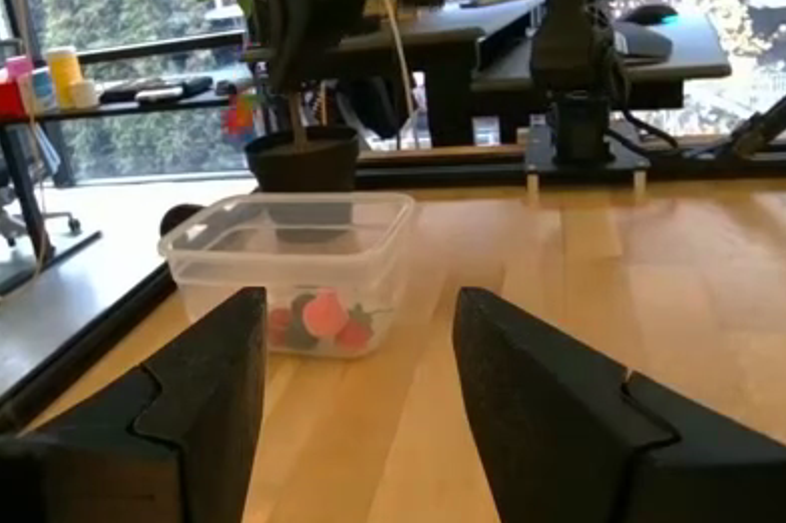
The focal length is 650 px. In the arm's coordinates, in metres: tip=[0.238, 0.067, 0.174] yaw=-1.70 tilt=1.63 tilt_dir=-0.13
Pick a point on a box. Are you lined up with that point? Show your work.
Box: at (241, 255)
Where the gripper would land, going straight down: below the image
Gap right in the image ≈ -0.070 m
Gap up in the image ≈ 0.311 m
Image right, in the arm's axes = (cos(yaw), sin(yaw)) = (cos(-1.70), sin(-1.70)) = (-0.129, -0.992)
Image up, in the arm's axes = (-sin(yaw), cos(yaw)) = (0.992, -0.129)
Move = gap right × image right + gap up × image up = -0.070 × (-0.129, -0.992) + 0.311 × (0.992, -0.129) = (0.318, 0.029) m
Goal = tip + move = (0.238, 0.067) + (0.318, 0.029) = (0.556, 0.096) m
Distance to move = √(0.318² + 0.029²) = 0.319 m
Lined up (within 0.02 m)? 0.319 ≥ 0.02, so no
